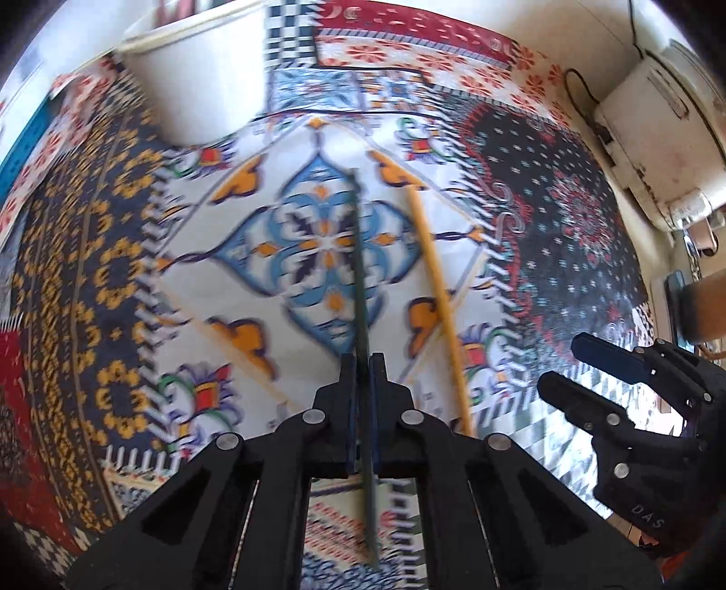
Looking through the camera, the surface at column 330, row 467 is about 6 cm away.
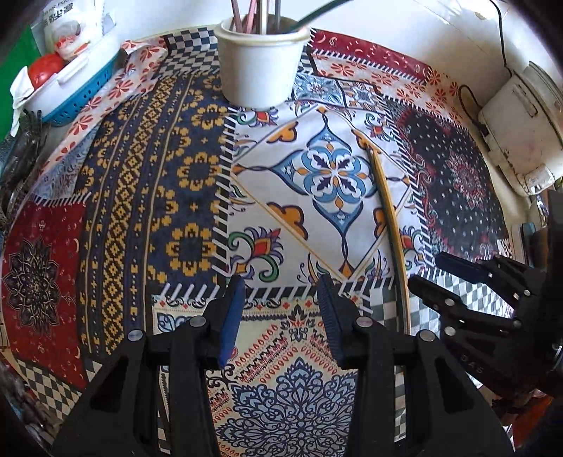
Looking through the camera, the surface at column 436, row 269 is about 18 cm away.
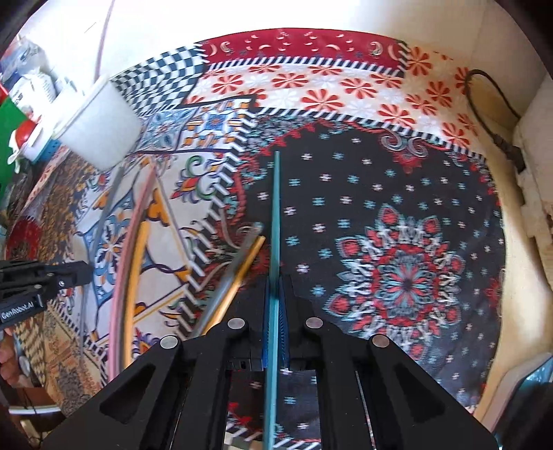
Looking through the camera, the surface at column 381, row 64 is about 17 cm away.
